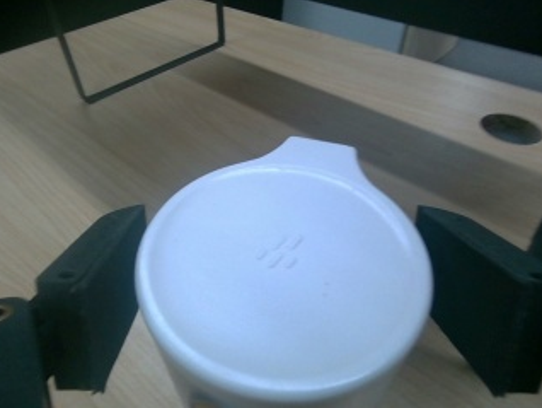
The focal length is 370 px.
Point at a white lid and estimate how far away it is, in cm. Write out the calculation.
Position in the image: (282, 272)
Opposite edges: (158, 348), (419, 233)
Apparent span = √((419 - 158)² + (348 - 233)²) = 285 px
Physical span ≈ 5.8 cm
Distance = focal length · physical span / apparent span = 370 · 5.8 / 285 = 7.5 cm
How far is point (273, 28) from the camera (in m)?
0.650
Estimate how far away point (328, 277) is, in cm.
7.3
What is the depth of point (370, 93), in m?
0.475
